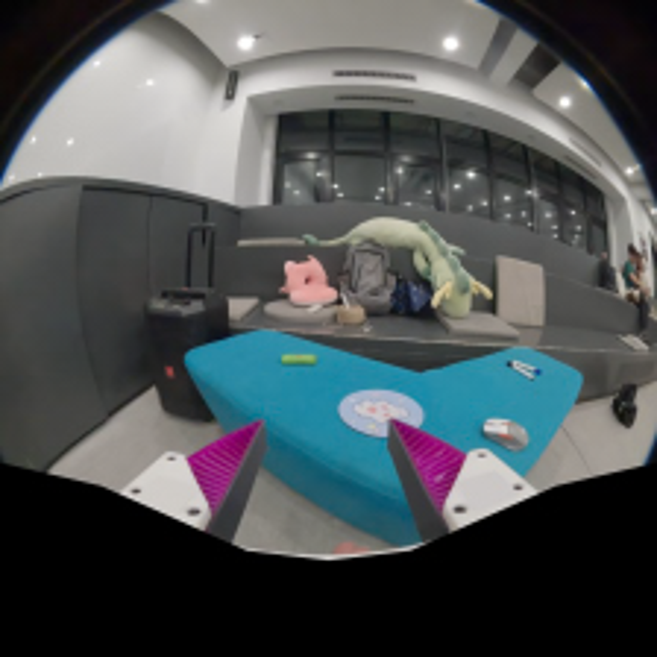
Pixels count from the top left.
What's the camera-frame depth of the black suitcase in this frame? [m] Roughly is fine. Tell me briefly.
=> About 0.9 meters.
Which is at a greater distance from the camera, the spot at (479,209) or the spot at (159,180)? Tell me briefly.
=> the spot at (479,209)
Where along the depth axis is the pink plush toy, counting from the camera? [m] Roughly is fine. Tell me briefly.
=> 1.6 meters or so.
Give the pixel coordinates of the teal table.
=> (294,397)
